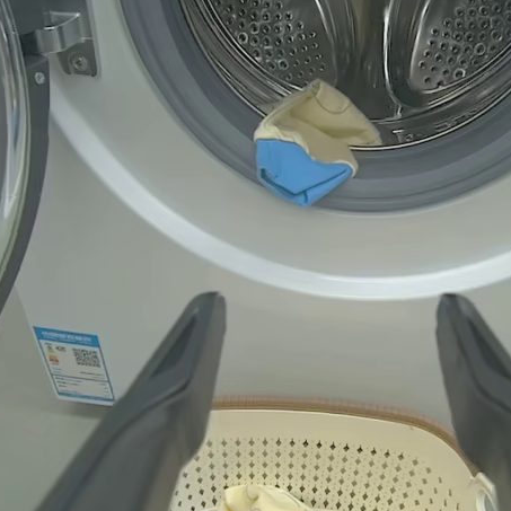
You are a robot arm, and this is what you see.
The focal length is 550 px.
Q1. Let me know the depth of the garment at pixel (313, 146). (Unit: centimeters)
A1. 42 cm

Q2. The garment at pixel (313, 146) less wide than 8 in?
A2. Yes

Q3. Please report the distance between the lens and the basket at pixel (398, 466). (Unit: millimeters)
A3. 490 mm

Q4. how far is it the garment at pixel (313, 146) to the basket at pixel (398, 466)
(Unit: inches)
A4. 12 in

